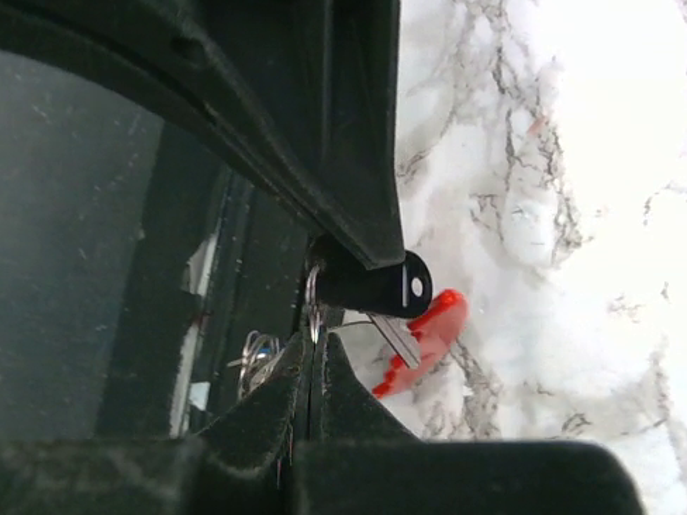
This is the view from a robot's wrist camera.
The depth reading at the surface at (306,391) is 0.102 m.
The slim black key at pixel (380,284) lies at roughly 0.168 m from the camera.
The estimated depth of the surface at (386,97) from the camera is 0.160 m.
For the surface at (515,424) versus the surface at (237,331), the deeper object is the surface at (237,331).
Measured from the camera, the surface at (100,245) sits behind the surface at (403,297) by 0.207 m.
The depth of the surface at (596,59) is 0.297 m.
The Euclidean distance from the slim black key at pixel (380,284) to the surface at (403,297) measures 0.009 m.
